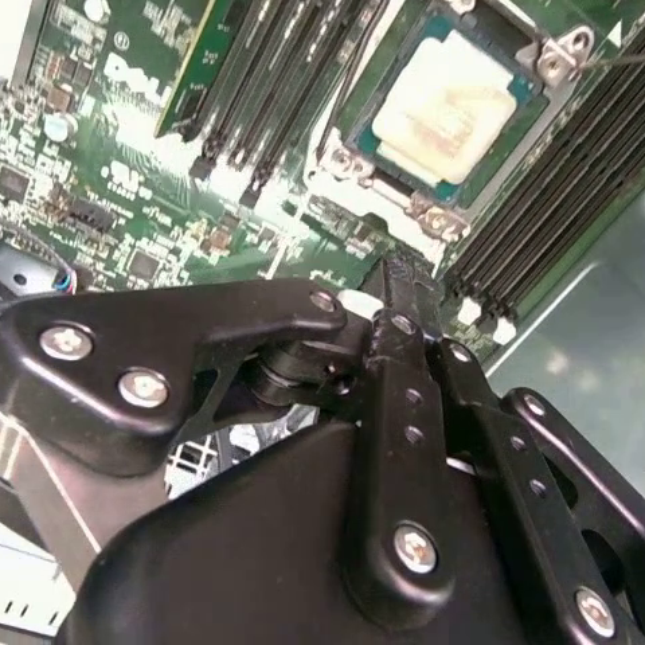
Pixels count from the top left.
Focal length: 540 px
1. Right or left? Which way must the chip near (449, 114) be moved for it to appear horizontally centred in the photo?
left
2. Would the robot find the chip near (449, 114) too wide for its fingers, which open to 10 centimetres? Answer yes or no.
No
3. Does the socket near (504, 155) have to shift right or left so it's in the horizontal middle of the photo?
left
